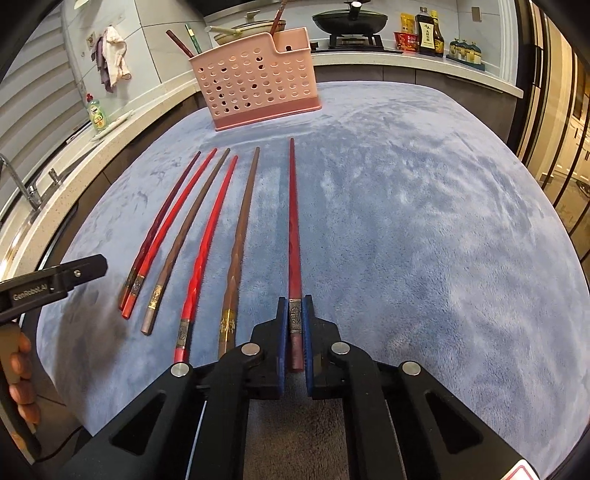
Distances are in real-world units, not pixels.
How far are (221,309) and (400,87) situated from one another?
1.747 ft

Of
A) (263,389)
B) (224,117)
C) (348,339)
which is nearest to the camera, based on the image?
(263,389)

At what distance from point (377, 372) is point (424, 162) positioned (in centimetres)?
19.9

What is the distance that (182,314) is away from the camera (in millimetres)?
131

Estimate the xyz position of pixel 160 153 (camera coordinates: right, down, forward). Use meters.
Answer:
(-0.255, -0.180, 0.350)

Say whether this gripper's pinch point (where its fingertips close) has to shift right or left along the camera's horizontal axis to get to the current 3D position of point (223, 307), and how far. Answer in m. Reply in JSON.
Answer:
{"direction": "left", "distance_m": 0.045}

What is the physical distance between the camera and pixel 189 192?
0.742 ft

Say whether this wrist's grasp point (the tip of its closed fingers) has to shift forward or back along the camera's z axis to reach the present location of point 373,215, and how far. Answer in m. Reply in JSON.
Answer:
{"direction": "forward", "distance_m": 0.026}

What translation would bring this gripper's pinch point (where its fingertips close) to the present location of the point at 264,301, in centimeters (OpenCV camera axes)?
(-2.0, -0.5, 0.3)

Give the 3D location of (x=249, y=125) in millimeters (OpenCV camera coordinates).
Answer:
(-75, -194, 321)

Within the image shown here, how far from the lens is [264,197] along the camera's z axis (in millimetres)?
191

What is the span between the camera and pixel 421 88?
363 mm

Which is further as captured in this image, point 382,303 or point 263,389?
point 382,303

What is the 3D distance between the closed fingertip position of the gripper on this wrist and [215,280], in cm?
6.1

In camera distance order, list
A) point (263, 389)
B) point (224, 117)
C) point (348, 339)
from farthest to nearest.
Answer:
point (224, 117) > point (348, 339) > point (263, 389)

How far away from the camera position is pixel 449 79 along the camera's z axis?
498mm

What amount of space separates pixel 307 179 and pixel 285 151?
6.6 centimetres

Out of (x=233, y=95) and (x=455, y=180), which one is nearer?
(x=455, y=180)

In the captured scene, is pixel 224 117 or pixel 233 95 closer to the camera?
pixel 233 95

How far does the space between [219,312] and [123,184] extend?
348mm

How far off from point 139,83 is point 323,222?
1027 millimetres

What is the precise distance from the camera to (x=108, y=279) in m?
0.17

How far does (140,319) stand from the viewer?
13.9cm

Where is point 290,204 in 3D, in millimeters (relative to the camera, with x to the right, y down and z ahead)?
(-5, -35, 178)

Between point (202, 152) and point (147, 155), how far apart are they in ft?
0.65

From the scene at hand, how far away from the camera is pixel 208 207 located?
0.20 m

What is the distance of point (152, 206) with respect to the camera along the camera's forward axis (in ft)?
0.76
